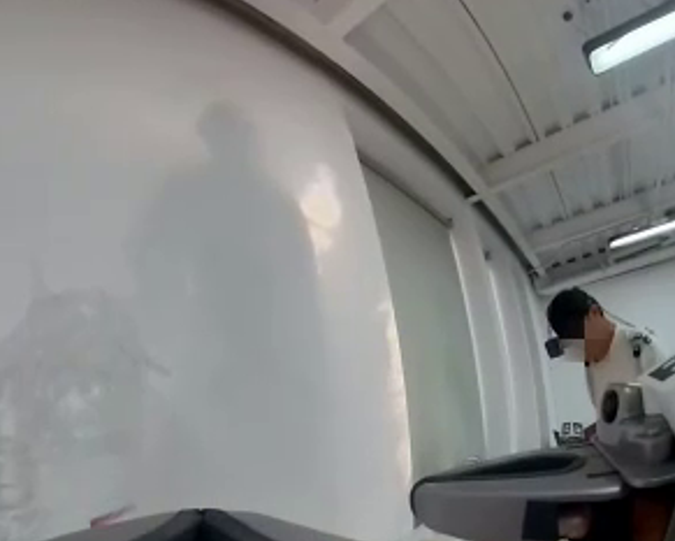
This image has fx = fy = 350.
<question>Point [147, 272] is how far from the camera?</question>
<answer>About 23 inches</answer>
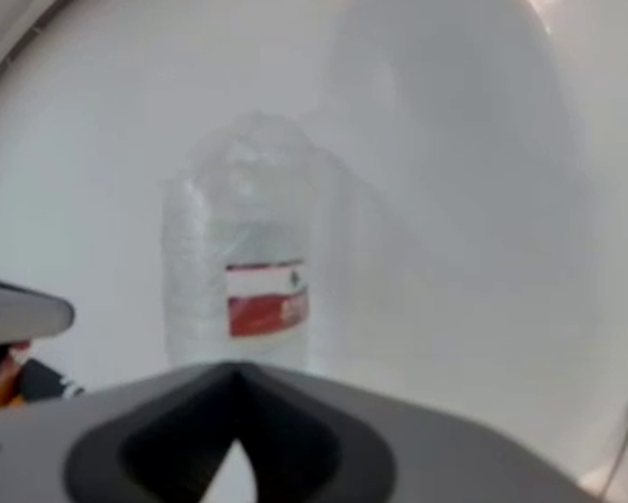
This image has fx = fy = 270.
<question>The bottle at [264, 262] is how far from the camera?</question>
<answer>About 15 inches</answer>
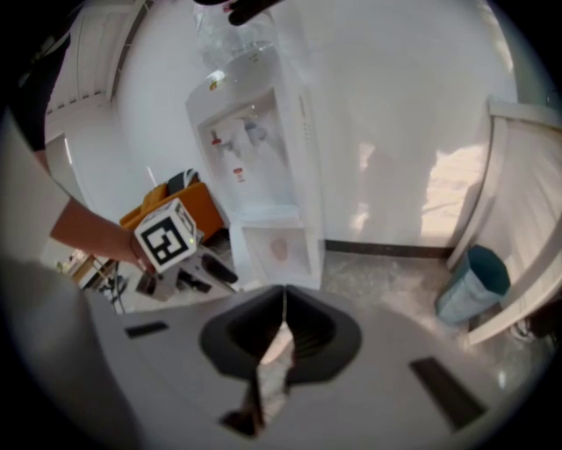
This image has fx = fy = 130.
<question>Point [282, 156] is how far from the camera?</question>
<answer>About 12 inches</answer>
